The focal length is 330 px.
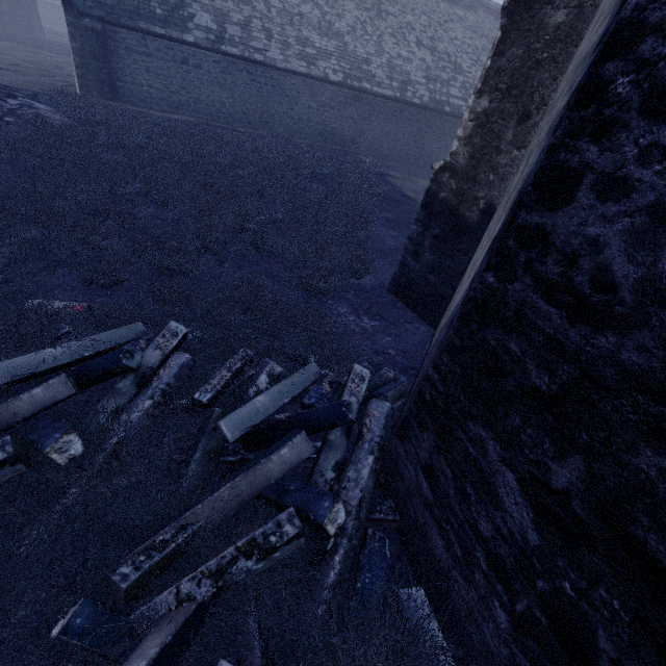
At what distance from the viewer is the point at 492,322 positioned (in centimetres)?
186

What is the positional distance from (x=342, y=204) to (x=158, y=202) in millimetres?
4190

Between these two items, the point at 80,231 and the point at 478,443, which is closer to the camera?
the point at 478,443

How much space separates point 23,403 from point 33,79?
20.9 m

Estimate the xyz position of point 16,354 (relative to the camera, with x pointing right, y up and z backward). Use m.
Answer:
(-2.90, -0.19, -3.04)

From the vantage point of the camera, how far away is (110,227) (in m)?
5.16

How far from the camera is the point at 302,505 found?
2.36 m

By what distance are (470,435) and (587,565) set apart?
753mm

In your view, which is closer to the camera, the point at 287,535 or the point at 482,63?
the point at 287,535

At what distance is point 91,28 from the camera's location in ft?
44.4

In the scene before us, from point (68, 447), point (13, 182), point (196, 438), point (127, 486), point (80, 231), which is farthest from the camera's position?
point (13, 182)

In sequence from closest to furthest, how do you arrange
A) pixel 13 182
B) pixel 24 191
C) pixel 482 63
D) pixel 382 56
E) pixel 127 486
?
pixel 127 486
pixel 24 191
pixel 13 182
pixel 382 56
pixel 482 63

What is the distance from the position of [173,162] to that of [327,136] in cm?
1244

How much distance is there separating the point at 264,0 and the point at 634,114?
21752 millimetres

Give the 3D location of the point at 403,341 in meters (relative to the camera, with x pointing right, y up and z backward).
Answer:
(1.08, -0.14, -5.11)

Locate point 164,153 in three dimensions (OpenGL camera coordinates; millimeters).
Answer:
(-4463, 4767, -8844)

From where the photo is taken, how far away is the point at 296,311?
454 centimetres

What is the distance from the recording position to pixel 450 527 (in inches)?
85.9

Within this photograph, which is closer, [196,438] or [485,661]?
[485,661]

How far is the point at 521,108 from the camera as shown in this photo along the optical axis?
390 cm

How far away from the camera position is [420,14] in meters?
19.6

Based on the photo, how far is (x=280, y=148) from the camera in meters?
13.6

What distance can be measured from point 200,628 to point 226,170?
9433 mm
